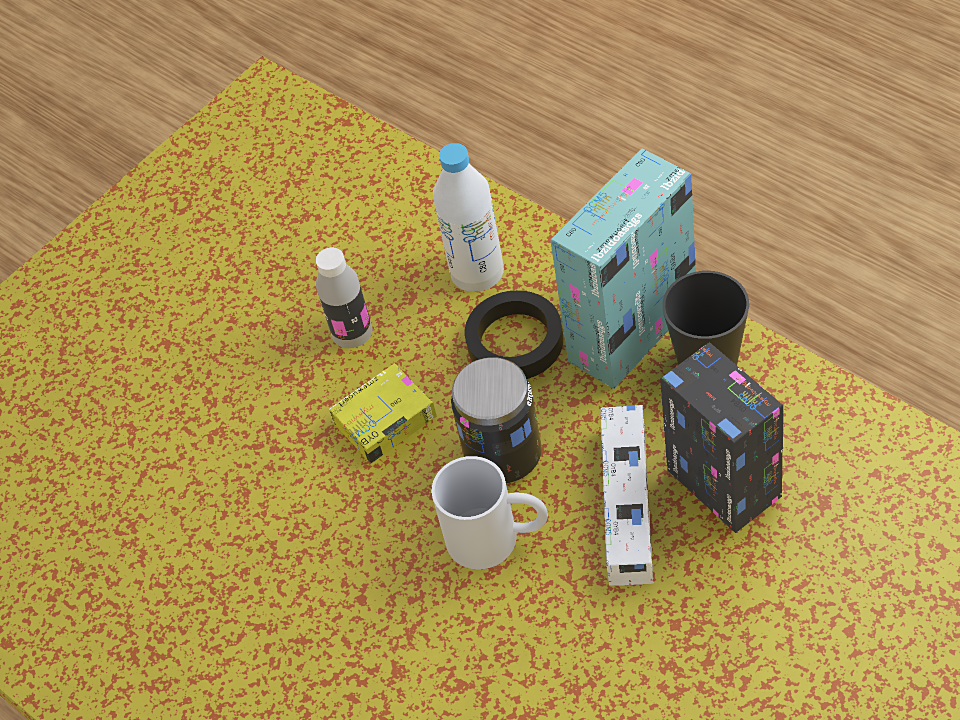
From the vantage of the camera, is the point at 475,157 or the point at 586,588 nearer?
the point at 586,588

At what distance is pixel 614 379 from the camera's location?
1865 mm

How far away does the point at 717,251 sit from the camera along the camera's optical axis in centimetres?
287.4

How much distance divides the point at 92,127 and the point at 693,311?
66.91 inches

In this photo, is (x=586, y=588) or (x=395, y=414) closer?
(x=586, y=588)

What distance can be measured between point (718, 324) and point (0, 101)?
1889 millimetres

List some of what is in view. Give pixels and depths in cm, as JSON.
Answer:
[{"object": "bottle", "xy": [467, 222], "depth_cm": 188.6}]

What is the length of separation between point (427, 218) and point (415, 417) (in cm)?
29.8

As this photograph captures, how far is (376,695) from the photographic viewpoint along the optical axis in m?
1.700

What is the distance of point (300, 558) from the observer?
5.912 ft

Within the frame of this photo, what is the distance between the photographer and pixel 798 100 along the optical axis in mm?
3049

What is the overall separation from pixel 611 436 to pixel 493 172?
1315mm

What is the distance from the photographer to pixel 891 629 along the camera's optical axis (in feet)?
5.486

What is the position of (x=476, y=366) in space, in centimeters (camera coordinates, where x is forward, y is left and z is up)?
(176.7, 0.4, -0.7)

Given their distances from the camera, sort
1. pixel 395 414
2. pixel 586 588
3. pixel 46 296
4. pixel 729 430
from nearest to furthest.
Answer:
pixel 729 430, pixel 586 588, pixel 395 414, pixel 46 296

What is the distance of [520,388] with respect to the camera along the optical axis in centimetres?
174.4

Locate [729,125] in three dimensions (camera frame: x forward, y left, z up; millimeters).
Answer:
(3035, -429, 403)

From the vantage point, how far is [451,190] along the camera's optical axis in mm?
1862
